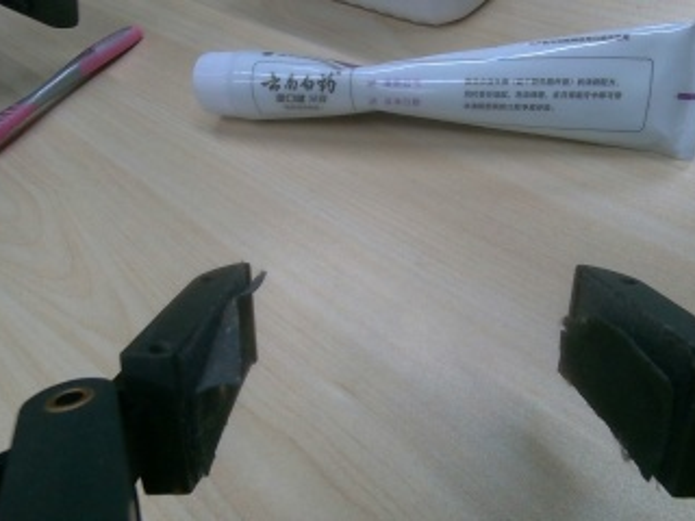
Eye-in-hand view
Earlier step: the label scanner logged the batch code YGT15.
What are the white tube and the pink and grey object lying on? a light wooden surface
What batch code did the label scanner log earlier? The label scanner logged batch code YGT15.
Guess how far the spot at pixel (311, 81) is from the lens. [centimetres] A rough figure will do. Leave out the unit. 19
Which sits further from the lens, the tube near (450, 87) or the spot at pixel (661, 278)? tube near (450, 87)
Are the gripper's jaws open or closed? open
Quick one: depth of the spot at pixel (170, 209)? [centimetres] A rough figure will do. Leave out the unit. 20
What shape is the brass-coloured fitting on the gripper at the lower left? round
